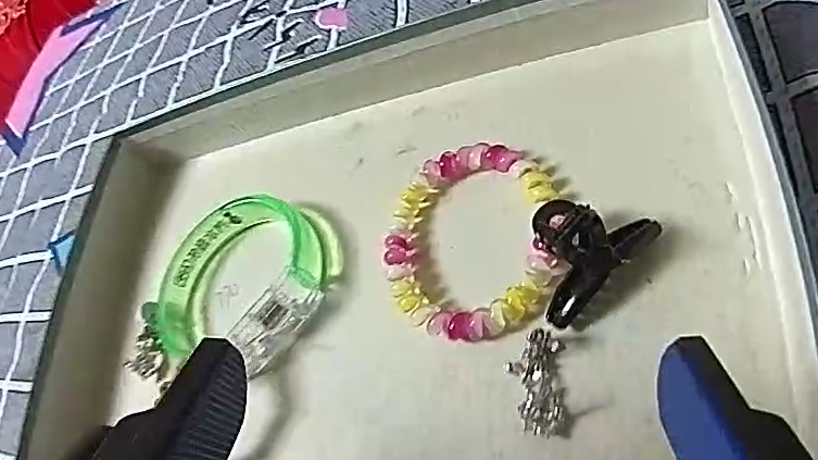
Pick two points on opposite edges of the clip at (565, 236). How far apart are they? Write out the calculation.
True span ≈ 3.0 cm
Edges: (536, 209), (609, 278)
Span in the image = √((609 − 536)² + (278 − 209)²) = 100 px
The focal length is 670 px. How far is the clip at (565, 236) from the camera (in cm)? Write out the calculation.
Distance from the camera = focal length × true span ÷ span in the image = 670 × 3.0 ÷ 100 = 20.1 cm
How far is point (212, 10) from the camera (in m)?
0.419
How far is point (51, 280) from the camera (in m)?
0.335
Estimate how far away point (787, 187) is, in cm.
15.7
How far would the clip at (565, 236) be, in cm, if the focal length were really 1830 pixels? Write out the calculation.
Distance from the camera = focal length × true span ÷ span in the image = 1830 × 3.0 ÷ 100 = 54.9 cm
